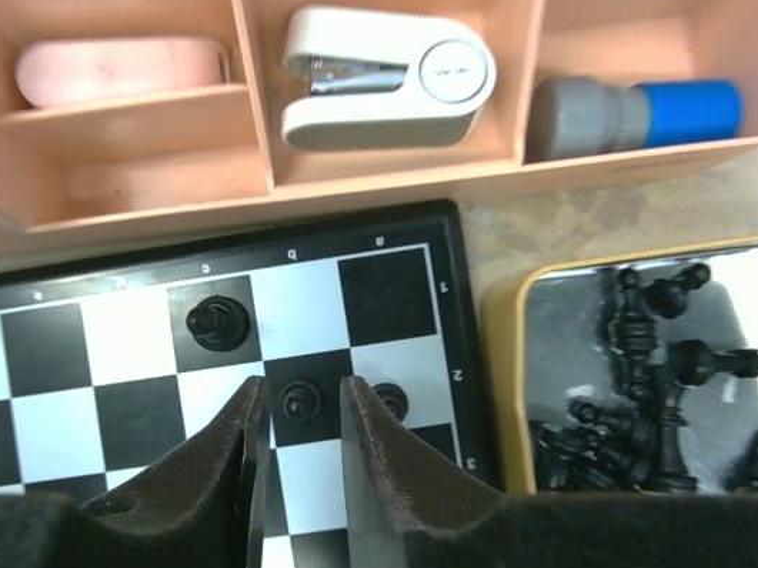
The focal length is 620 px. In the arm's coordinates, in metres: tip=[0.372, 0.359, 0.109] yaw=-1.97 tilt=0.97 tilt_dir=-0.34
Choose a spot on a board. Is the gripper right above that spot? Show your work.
Board: at (16, 383)
Going straight down, the gripper lands at: (322, 383)
Offset right in the image ≈ -0.113 m
Offset up in the image ≈ -0.001 m
Image right, in the arm's axes = (cos(yaw), sin(yaw)) = (cos(-1.97), sin(-1.97)) = (-0.389, -0.921)
Image up, in the arm's axes = (-sin(yaw), cos(yaw)) = (0.921, -0.389)
Move = offset right * image right + offset up * image up = -0.113 * (-0.389, -0.921) + (-0.001) * (0.921, -0.389) = (0.043, 0.104) m
Target = tip + move = (0.372, 0.359) + (0.043, 0.104) = (0.415, 0.463) m
Length of the move = sqrt(0.043^2 + 0.104^2) = 0.113 m
Lined up (within 0.02 m)? 0.113 >= 0.02, so no
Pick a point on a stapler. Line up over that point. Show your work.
Stapler: at (398, 69)
Going straight down, the gripper lands at: (322, 383)
Offset right in the image ≈ 0.025 m
Offset up in the image ≈ 0.095 m
Image right, in the arm's axes = (cos(yaw), sin(yaw)) = (cos(-1.97), sin(-1.97)) = (-0.389, -0.921)
Image up, in the arm's axes = (-sin(yaw), cos(yaw)) = (0.921, -0.389)
Move = offset right * image right + offset up * image up = 0.025 * (-0.389, -0.921) + 0.095 * (0.921, -0.389) = (0.078, -0.060) m
Target = tip + move = (0.372, 0.359) + (0.078, -0.060) = (0.450, 0.299) m
Length of the move = sqrt(0.078^2 + (-0.060)^2) = 0.098 m
Lined up already (within 0.02 m)? 0.098 >= 0.02, so no
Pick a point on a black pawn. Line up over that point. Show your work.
Black pawn: at (667, 294)
Going straight down, the gripper lands at: (322, 383)
Offset right in the image ≈ 0.123 m
Offset up in the image ≈ 0.031 m
Image right, in the arm's axes = (cos(yaw), sin(yaw)) = (cos(-1.97), sin(-1.97)) = (-0.389, -0.921)
Image up, in the arm's axes = (-sin(yaw), cos(yaw)) = (0.921, -0.389)
Move = offset right * image right + offset up * image up = 0.123 * (-0.389, -0.921) + 0.031 * (0.921, -0.389) = (-0.019, -0.125) m
Target = tip + move = (0.372, 0.359) + (-0.019, -0.125) = (0.353, 0.234) m
Length of the move = sqrt((-0.019)^2 + (-0.125)^2) = 0.126 m
Lined up already (within 0.02 m)? 0.126 >= 0.02, so no
